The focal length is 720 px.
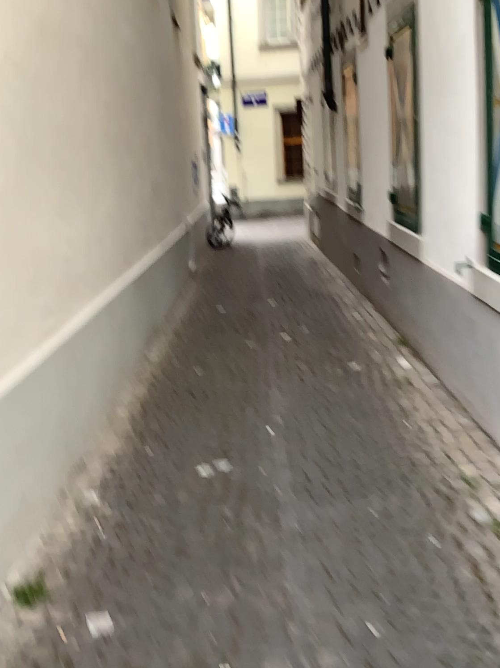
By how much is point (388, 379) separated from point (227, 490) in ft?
6.13

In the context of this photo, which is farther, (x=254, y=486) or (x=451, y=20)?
(x=451, y=20)

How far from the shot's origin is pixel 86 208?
13.6 ft

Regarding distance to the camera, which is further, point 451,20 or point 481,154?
point 451,20

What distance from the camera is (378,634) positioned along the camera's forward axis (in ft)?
7.61

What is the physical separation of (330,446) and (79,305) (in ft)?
5.09

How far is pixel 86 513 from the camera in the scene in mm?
3198

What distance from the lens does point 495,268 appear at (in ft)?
11.1

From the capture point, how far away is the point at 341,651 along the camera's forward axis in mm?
2261

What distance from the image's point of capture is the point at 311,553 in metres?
2.83

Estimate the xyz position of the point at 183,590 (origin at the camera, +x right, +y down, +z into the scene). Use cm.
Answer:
(-24, 92, 262)

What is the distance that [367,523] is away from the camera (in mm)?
3025

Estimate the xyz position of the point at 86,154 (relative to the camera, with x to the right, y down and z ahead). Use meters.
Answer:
(-0.95, -1.04, 4.19)

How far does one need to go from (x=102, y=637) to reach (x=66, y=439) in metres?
1.27

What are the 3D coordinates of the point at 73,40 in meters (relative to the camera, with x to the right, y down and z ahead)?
(-0.97, -1.62, 3.96)

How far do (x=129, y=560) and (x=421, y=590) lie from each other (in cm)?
110

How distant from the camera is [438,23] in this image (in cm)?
412

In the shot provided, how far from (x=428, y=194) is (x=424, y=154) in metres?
0.26

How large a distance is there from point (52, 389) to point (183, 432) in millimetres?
1090

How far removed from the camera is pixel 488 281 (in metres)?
3.51
